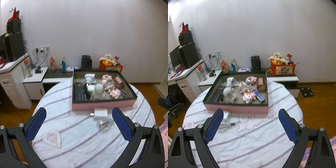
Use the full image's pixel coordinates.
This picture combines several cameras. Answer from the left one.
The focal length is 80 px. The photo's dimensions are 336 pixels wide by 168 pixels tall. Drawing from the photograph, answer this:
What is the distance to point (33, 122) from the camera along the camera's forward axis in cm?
6.5

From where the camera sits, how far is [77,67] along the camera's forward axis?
1.226 meters

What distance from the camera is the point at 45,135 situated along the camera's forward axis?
192mm

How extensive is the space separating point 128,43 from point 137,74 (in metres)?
0.784

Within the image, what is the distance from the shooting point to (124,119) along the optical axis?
0.250 feet

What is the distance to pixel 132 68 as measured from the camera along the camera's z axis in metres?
1.425

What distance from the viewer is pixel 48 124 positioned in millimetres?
226

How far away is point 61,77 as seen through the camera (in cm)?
101.6

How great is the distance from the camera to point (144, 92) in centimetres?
153.6

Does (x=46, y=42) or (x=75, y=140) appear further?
(x=46, y=42)

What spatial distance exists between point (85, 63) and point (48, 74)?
0.551m

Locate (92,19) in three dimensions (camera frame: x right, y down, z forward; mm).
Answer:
(131, -911, 844)

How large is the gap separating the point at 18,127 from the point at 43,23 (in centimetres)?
125.0

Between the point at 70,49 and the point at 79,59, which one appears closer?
the point at 70,49

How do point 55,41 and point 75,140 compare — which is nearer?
point 75,140

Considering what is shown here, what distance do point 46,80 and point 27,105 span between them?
0.496m

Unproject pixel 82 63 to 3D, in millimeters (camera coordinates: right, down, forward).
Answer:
(-14, -289, 1115)

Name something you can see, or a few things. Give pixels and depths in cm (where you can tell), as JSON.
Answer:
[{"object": "black keyboard", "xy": [79, 92], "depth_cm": 35.0}, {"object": "brown roll", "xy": [119, 82], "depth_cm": 39.5}, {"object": "clear heart dish", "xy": [52, 137]}, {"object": "striped round table", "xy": [80, 142], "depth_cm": 19.3}]
